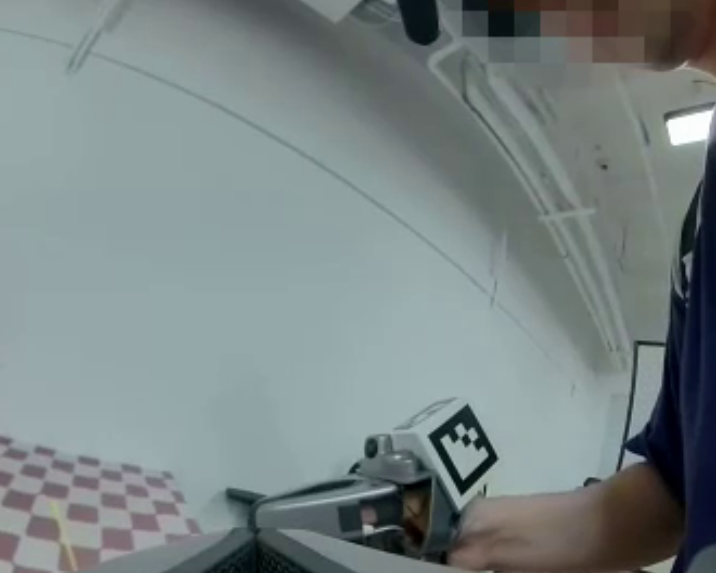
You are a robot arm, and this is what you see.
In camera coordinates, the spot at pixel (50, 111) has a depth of 76.4 centimeters.
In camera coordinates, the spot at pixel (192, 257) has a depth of 102.3 centimeters.
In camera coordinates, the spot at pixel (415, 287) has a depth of 177.4 centimeters.
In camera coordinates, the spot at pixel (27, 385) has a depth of 59.7 centimeters.
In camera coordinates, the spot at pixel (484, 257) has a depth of 232.3 centimeters.
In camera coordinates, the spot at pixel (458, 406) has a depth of 24.3 centimeters.
